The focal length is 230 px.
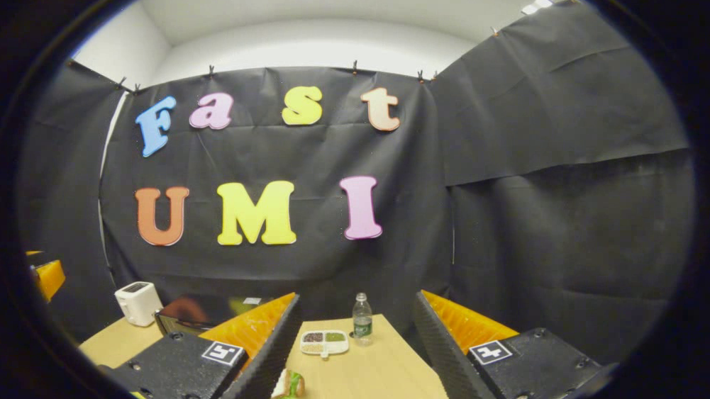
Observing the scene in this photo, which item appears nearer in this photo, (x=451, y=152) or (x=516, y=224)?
(x=516, y=224)

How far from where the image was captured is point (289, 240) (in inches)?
36.94

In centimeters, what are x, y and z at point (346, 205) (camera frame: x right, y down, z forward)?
(-3.7, 3.2, 101.1)

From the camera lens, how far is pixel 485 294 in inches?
31.77

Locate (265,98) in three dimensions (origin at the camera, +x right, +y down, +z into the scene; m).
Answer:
(-0.424, -0.553, 0.938)

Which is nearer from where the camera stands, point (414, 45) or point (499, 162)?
point (499, 162)

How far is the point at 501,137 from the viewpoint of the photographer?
0.741 m

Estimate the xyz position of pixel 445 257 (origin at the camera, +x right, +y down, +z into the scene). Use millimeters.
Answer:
(461, 332, 1067)

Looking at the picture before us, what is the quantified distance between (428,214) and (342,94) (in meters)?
0.808

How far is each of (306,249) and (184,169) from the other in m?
0.705

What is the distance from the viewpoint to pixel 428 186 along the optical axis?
108.0 centimetres

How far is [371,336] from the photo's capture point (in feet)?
2.041

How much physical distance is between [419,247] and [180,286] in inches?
46.33

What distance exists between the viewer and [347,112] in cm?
105.3

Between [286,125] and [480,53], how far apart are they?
101.4 cm

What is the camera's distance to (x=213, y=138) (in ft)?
2.827

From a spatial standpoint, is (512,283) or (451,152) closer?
(512,283)

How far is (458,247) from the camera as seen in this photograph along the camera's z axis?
1016 mm

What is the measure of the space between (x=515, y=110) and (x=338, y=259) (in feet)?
3.347

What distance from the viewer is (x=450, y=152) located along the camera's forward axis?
1.067 metres

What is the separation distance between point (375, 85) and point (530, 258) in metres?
1.175
